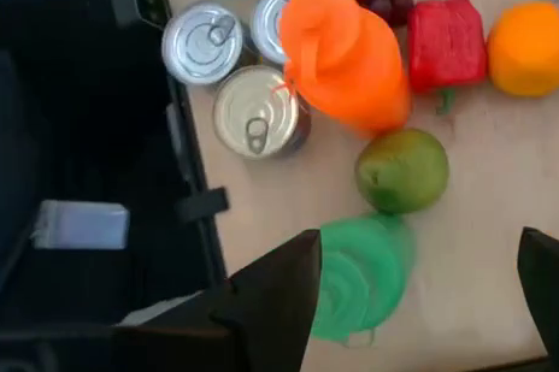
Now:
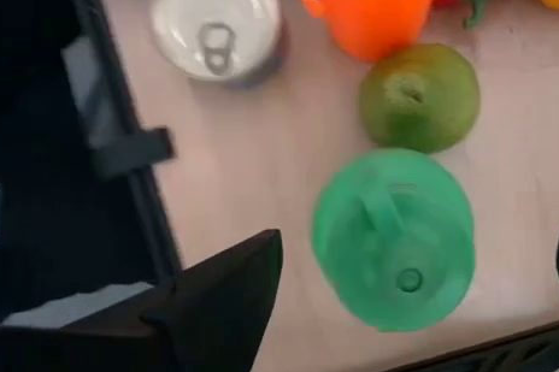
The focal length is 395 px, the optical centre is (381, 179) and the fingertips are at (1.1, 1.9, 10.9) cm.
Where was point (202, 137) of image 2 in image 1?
[248, 195]
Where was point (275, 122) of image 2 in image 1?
[300, 184]
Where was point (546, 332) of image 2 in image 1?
[514, 368]
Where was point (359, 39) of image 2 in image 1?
[352, 129]
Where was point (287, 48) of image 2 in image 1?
[309, 131]
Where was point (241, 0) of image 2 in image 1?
[275, 101]
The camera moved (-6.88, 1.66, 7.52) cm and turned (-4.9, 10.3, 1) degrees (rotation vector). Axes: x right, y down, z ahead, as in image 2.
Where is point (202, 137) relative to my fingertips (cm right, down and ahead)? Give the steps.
Match in image 1: (248, 195)
Lens distortion: small
Corrected for the turn = (248, 195) rotated by (4.9, -10.3, -1) degrees = (163, 164)
Disparity in x = 163 - 202 = -39 px
Pixels from centre = 163 - 381 = -218 px
Depth = (focal length * move right - pixels from centre * move ahead) / disparity = (395 * (-6.88) - (-218) * 7.52) / (-39) = (-2717.6 - (-1639.36)) / (-39) = -1078.24 / (-39) = 27.6 cm
Right of the camera = (x - centre x) * depth / focal length = (202 - 381) * 27.6 / 395 = -12.5 cm
Down from the camera = (y - centre y) * depth / focal length = (137 - 179) * 27.6 / 395 = -2.9 cm
From the fingertips = (right, down, depth) - fingertips = (-12.5, -2.9, 27.6) - (1.1, 1.9, 10.9) = (-13.6, -4.8, 16.7) cm
Between the fingers? no
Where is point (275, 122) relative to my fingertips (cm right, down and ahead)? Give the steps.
Match in image 1: (300, 184)
Lens distortion: small
Corrected for the turn = (300, 184) rotated by (4.9, -10.3, -1) degrees = (222, 152)
Disparity in x = 222 - 275 = -53 px
Pixels from centre = 222 - 381 = -159 px
Depth = (focal length * move right - pixels from centre * move ahead) / disparity = (395 * (-6.88) - (-159) * 7.52) / (-53) = (-2717.6 - (-1195.68)) / (-53) = -1521.92 / (-53) = 28.7 cm
Right of the camera = (x - centre x) * depth / focal length = (275 - 381) * 28.7 / 395 = -7.7 cm
Down from the camera = (y - centre y) * depth / focal length = (122 - 179) * 28.7 / 395 = -4.1 cm
From the fingertips = (right, down, depth) - fingertips = (-7.7, -4.1, 28.7) - (1.1, 1.9, 10.9) = (-8.8, -6.0, 17.8) cm
Between the fingers? no
